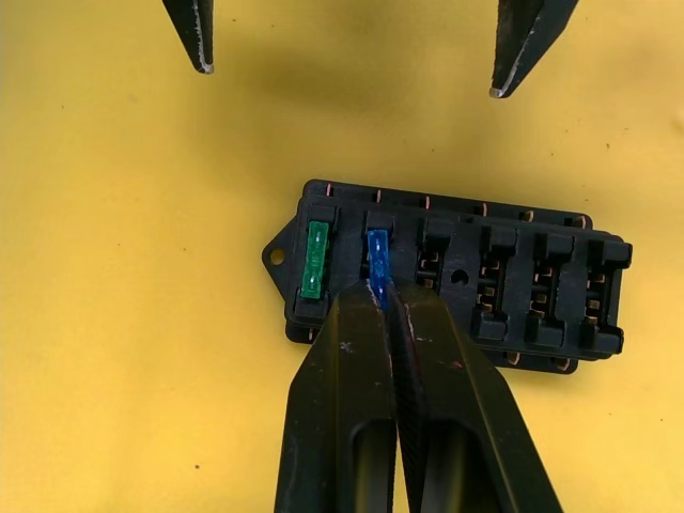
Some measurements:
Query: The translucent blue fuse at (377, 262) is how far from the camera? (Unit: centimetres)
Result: 10.5
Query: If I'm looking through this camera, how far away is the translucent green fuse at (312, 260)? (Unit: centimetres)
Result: 11.0
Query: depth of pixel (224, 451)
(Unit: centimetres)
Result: 13.2
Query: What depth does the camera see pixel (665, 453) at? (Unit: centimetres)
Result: 13.4
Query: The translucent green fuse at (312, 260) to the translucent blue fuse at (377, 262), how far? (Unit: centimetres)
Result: 1.7
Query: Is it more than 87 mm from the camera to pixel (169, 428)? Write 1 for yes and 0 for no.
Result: 1
